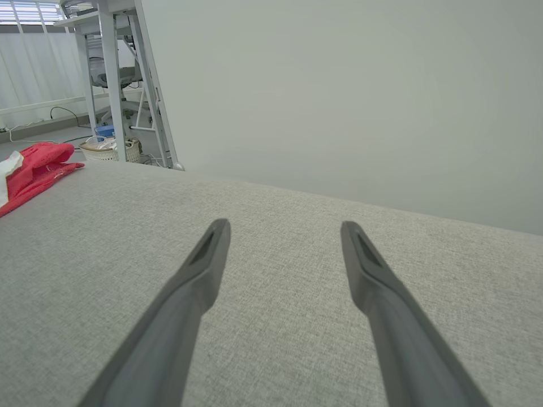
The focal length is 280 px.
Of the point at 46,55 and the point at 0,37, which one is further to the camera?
the point at 46,55

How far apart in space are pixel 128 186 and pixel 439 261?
0.376 m

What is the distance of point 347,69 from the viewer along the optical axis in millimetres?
452

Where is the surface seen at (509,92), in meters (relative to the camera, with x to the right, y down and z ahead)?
(0.314, -0.147, 0.350)

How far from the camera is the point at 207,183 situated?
0.390 m

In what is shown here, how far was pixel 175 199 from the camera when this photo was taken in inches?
13.19

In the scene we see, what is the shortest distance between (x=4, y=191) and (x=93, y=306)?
0.278m

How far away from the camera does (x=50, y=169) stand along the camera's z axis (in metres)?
0.422

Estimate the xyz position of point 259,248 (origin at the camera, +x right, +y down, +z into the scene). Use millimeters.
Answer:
(-10, 39, 235)

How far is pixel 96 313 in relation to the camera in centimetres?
18.4

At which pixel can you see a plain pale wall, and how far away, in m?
(394, 85), 0.423 m

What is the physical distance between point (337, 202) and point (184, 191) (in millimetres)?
193

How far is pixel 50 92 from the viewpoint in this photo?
8.408 feet

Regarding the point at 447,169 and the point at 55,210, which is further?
the point at 447,169

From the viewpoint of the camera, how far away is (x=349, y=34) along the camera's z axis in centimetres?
42.6

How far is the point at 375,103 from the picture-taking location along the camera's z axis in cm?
45.1

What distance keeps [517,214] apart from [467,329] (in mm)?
363

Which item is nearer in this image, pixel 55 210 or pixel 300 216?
pixel 300 216
